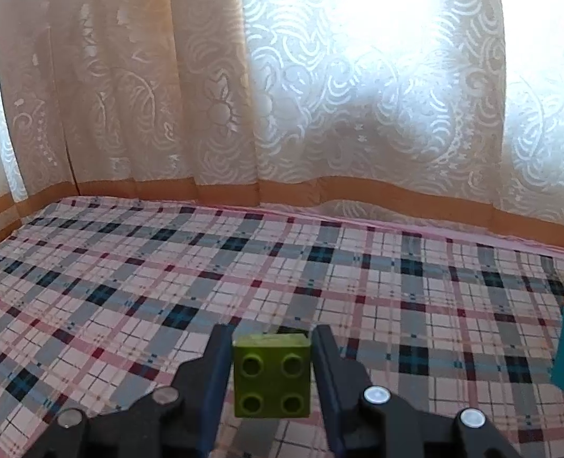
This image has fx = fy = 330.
The spot at (106, 392) and the spot at (450, 349) differ in depth, and the closer of them is the spot at (106, 392).
The spot at (377, 119) and the spot at (524, 357) differ in depth, and the closer of them is the spot at (524, 357).
The image puts the spot at (30, 379) at a depth of 15.7 cm.
The distance between the lens and the spot at (501, 353) is 18.0 cm.
